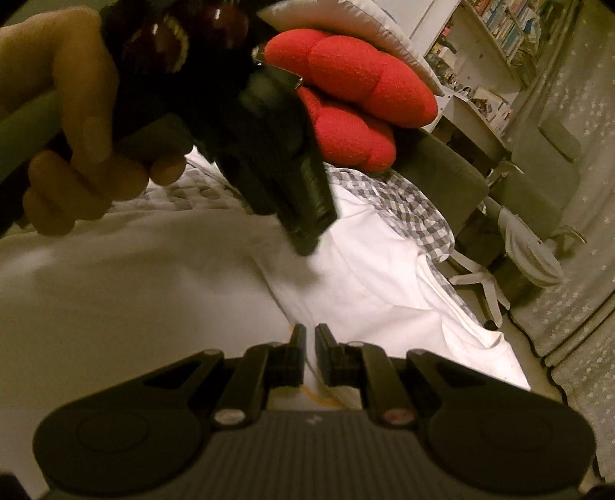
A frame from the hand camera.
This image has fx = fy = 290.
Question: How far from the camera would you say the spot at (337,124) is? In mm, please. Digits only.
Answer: 442

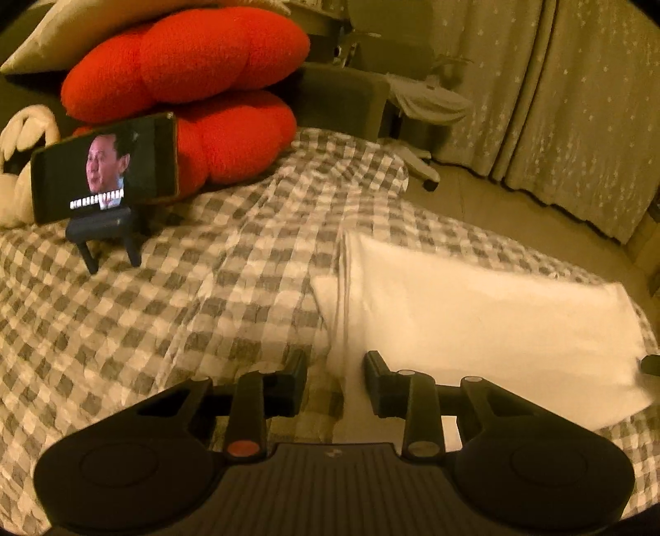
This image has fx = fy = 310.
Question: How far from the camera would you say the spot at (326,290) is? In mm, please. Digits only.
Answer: 231

